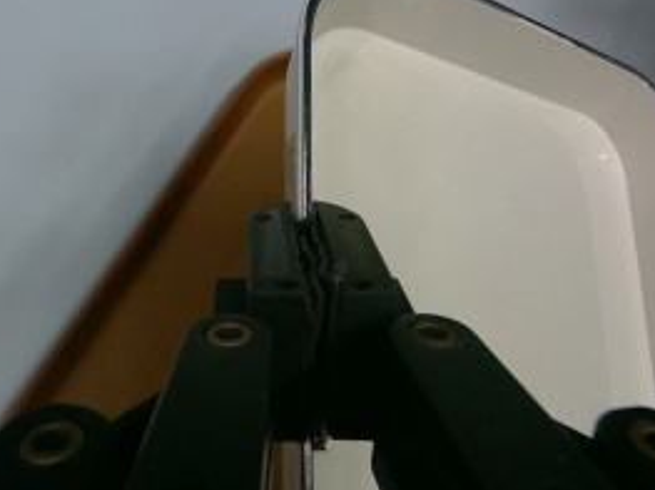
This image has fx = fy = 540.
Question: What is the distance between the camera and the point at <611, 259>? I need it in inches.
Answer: 9.2 in

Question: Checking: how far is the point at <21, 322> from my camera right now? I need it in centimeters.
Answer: 18.7 cm

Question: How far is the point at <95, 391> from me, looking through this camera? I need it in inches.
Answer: 7.3 in

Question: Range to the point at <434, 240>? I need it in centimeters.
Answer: 19.5 cm

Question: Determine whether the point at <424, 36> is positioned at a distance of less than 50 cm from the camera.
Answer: yes

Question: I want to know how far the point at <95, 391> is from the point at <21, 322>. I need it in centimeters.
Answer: 3.9 cm

